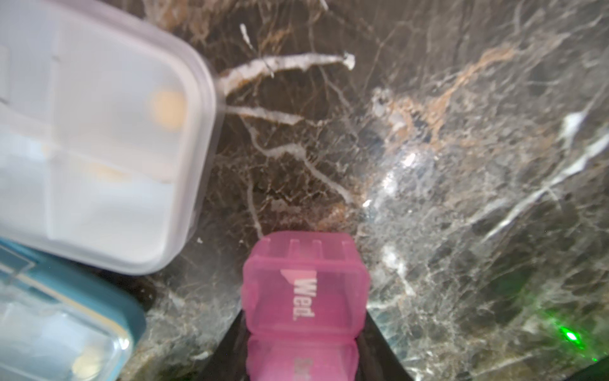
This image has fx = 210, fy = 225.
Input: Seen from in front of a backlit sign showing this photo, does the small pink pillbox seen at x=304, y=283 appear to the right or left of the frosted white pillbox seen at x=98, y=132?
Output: right
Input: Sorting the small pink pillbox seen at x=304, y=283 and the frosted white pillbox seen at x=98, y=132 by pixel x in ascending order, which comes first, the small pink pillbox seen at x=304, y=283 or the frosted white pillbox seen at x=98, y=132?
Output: the frosted white pillbox
